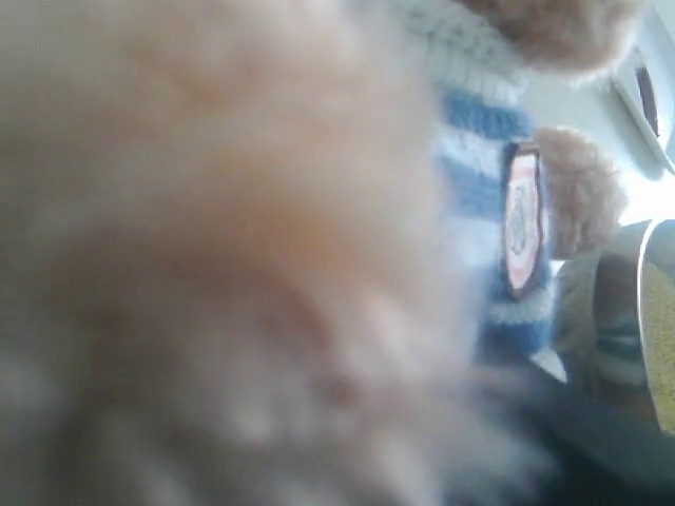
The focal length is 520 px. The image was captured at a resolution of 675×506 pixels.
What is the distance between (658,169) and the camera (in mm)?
392

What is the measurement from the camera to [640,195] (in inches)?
14.15

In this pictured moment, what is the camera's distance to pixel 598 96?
1.199ft

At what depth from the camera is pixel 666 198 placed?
0.385m

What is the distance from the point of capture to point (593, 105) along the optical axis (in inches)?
14.03

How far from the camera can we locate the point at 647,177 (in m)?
0.374
